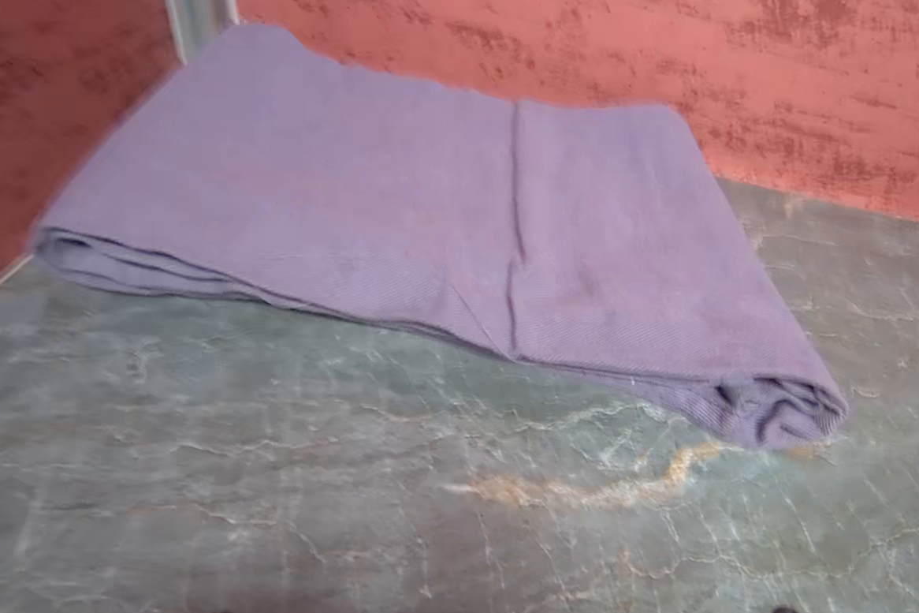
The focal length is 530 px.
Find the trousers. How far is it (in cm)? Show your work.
Location: (403, 212)
Edge pixels: (113, 131), (778, 294)
Size in the image = √((778 - 113)² + (294 - 131)²) = 685 px
Real size ≈ 32.8 cm
Depth = focal length · real size / size in the image = 530 · 32.8 / 685 = 25.4 cm
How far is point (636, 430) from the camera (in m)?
0.236
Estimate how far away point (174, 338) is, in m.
0.228
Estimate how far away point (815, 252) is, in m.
0.367
